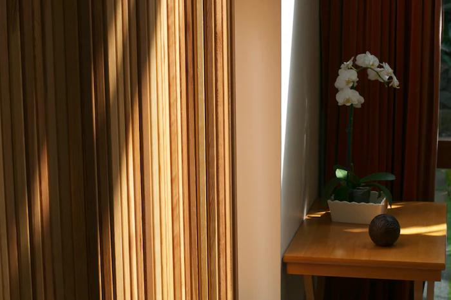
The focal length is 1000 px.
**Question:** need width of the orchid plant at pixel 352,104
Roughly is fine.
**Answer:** Close to 0.2 metres.

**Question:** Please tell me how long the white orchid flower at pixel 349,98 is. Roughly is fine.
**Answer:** I'd guess 0.1 metres.

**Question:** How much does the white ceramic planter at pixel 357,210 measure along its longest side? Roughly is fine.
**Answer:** My estimate is 0.2 metres.

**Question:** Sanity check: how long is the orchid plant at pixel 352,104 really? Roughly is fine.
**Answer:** It's about 0.5 metres long.

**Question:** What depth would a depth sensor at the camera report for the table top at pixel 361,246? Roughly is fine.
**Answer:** Maybe 3.0 metres.

